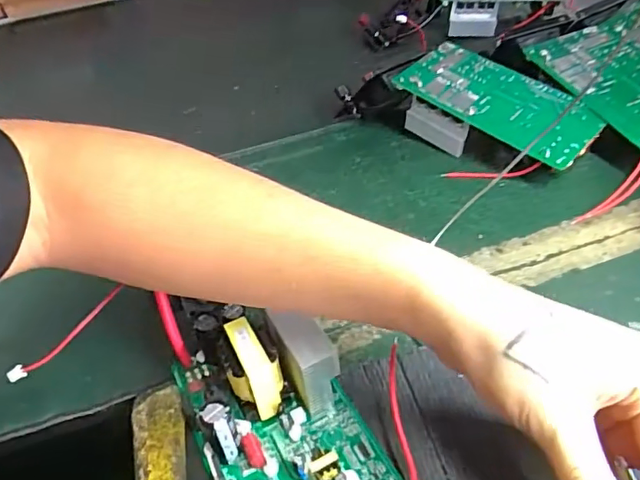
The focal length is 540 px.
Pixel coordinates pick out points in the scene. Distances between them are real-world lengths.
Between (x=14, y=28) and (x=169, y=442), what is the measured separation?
1203 mm

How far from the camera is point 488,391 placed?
0.773 ft

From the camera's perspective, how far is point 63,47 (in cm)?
125.2

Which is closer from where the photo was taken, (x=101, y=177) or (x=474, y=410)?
(x=101, y=177)

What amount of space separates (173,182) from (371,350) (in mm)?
187

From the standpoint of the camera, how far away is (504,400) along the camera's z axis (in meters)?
0.231

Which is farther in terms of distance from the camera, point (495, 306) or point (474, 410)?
point (474, 410)

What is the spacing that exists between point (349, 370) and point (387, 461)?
75mm

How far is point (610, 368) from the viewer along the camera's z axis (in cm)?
22.7

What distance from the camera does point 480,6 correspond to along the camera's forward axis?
2.447 ft

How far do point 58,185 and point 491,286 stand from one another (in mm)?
210

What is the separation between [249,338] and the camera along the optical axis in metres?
0.333

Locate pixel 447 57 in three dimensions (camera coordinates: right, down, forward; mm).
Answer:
(131, -188, 552)

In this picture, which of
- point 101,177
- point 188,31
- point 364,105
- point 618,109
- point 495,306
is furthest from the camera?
point 188,31

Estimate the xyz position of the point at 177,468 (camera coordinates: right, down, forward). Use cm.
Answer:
(-8.7, 13.9, 32.7)

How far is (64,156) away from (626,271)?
0.385m

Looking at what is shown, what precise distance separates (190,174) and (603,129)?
395 mm

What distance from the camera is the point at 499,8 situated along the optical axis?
2.464 ft

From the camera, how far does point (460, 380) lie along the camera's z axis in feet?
1.134

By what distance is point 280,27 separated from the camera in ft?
4.010

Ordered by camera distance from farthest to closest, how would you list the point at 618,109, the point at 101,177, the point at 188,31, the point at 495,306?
the point at 188,31
the point at 618,109
the point at 101,177
the point at 495,306

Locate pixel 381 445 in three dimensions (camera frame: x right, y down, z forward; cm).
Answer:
(3.7, 12.2, 31.9)

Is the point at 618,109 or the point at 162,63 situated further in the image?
the point at 162,63
